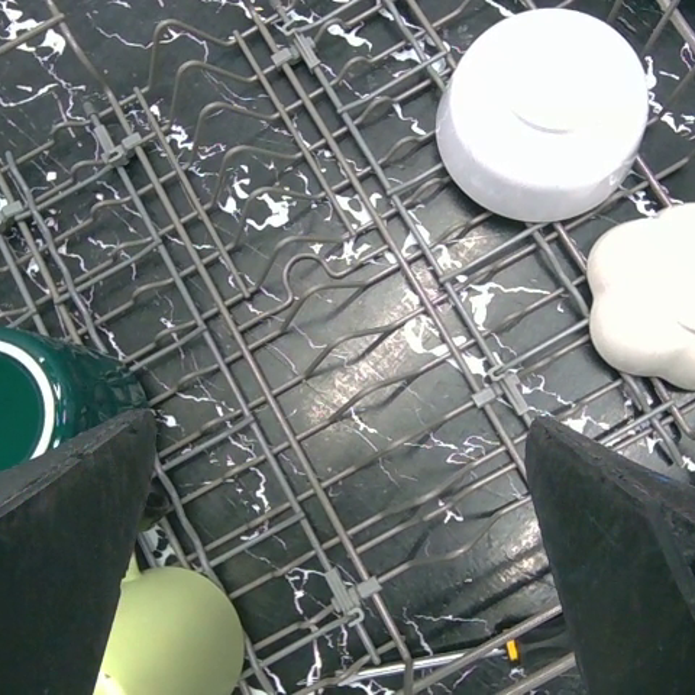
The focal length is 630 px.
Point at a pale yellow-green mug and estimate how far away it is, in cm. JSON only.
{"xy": [173, 655], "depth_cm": 26.7}
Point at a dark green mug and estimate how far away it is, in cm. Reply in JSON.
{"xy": [12, 390], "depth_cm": 26.7}
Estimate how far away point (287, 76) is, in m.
0.373
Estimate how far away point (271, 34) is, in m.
0.384
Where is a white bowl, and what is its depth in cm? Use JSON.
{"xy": [545, 104], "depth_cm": 29.5}
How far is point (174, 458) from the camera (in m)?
0.351
